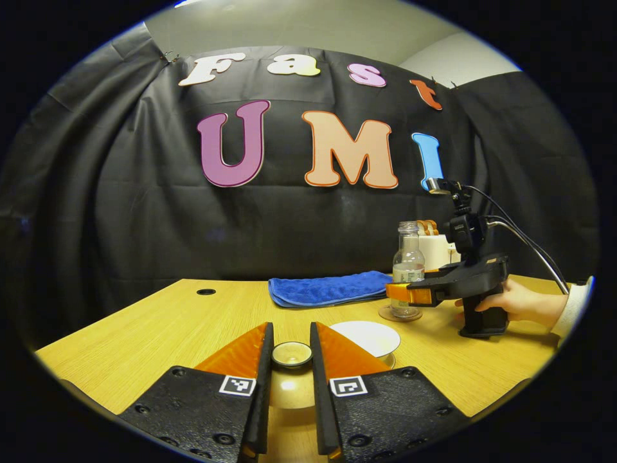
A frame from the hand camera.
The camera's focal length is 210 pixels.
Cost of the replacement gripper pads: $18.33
Q1. distance from camera to the point seen at 291,385? No need to be exact.
A1. 9 cm

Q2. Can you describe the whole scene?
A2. A wooden table stands in front of a black cloth backdrop with colorful letters reading "Fast UMI". On the table are a folded blue towel, a clear bottle and a round white dish. Two black grippers with orange fingers are in view, one at the bottom of the picture and one held by a hand on the right.

Q3. Checking: how far is the point seen at 367,337 from the wooden table seen at 152,327? No need to be exact.
A3. 33 cm

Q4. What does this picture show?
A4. A gripper holds a small round object over a wooden table, while a hand on the right holds another gripper by a clear bottle.

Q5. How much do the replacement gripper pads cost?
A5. They cost $18.33.

